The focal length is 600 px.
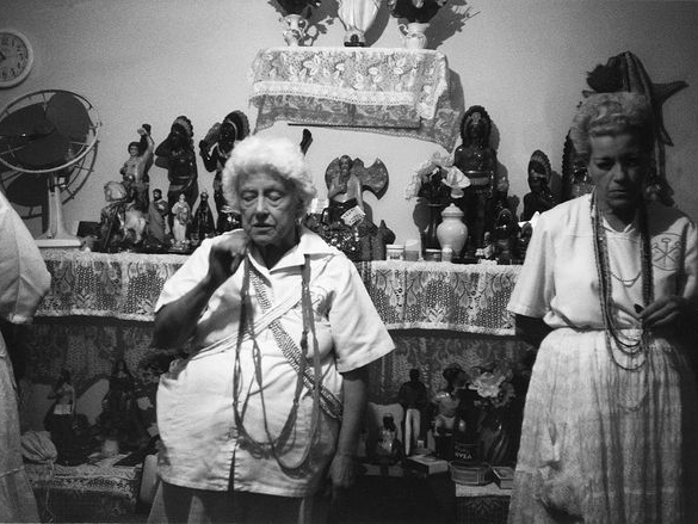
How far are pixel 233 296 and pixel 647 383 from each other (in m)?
0.94

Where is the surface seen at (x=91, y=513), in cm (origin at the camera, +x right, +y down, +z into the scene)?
(-91, 89, 212)

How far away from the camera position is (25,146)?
2.20 m

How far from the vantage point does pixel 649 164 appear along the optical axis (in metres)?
1.28

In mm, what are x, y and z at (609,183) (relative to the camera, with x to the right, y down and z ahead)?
(554, -168, 1263)

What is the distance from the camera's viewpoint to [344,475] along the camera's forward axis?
53.3 inches

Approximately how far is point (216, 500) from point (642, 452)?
945 mm

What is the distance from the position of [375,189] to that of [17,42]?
1412mm

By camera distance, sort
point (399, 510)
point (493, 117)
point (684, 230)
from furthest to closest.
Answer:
point (493, 117) → point (399, 510) → point (684, 230)

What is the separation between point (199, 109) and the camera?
2.48 meters

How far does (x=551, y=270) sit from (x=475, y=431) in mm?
1087

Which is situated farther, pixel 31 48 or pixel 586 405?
pixel 31 48

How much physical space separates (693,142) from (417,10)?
3.91ft

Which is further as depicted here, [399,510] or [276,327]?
[399,510]

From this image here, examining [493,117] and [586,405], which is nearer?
[586,405]

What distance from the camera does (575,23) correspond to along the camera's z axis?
87.6 inches

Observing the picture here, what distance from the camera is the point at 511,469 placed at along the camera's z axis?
2.16 meters

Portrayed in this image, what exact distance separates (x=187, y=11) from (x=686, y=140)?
1817mm

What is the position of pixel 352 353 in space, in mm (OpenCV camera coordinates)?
(8, 210, 1361)

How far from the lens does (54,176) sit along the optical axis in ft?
7.76

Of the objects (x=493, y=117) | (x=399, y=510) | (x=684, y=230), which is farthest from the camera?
(x=493, y=117)

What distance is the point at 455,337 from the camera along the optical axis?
97.3 inches

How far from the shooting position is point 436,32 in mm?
2535
